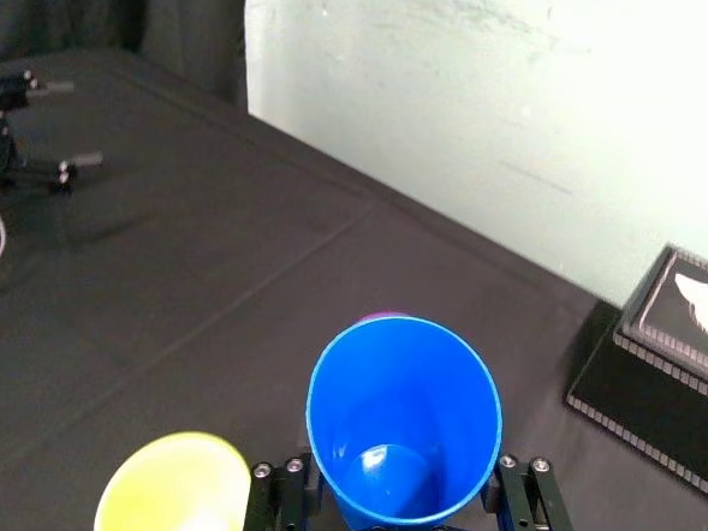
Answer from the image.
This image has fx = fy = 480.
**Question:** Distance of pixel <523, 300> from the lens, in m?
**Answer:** 0.446 m

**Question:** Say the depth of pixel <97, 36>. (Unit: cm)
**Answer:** 77.3 cm

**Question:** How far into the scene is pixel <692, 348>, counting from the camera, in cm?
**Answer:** 28.9 cm

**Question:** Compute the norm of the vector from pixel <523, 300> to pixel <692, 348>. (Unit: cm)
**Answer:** 16.6 cm

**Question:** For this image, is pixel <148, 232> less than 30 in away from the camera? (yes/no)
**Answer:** yes

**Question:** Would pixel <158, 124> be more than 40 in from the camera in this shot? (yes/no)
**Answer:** no

